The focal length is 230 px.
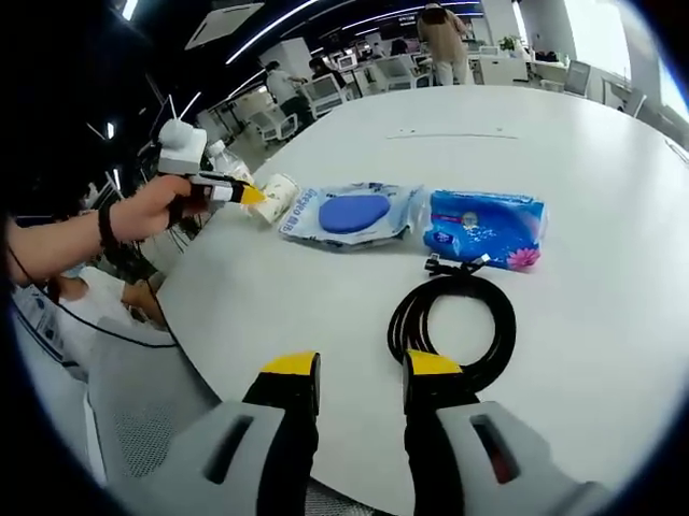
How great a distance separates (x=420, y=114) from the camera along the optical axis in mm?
526

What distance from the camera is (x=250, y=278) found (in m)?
0.31

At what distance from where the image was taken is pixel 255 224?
1.369ft

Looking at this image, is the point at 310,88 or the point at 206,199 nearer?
the point at 206,199

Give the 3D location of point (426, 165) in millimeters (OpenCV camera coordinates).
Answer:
(119, -145, 345)

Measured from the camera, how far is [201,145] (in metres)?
0.23

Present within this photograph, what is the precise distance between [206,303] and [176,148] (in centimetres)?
24.9

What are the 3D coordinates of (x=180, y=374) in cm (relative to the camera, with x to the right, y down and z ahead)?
(-27.2, 19.1, 23.4)

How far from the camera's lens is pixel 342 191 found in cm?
35.9

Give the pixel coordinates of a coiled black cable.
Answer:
(452, 323)

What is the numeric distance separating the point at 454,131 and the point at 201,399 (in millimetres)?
641

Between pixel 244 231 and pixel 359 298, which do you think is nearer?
pixel 359 298

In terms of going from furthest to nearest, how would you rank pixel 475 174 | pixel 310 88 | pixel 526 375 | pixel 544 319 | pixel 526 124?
pixel 310 88 > pixel 526 124 > pixel 475 174 > pixel 544 319 > pixel 526 375

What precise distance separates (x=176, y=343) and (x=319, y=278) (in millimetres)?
306

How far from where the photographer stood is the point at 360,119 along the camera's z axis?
655mm

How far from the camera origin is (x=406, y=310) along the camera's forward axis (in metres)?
0.19

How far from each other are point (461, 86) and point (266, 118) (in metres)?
2.75

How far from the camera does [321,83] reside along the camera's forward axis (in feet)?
7.41
